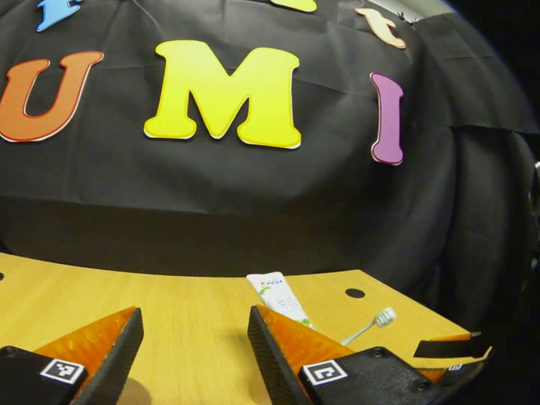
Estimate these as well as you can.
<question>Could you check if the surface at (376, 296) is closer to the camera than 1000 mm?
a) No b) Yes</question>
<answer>b)</answer>
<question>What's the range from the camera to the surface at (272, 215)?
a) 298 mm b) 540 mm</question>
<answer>b)</answer>
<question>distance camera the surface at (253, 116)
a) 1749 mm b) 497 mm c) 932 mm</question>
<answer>b)</answer>
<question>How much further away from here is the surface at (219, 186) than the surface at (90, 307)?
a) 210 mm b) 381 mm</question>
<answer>a)</answer>
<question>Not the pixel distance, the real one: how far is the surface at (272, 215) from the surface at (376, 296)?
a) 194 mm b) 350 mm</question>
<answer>b)</answer>
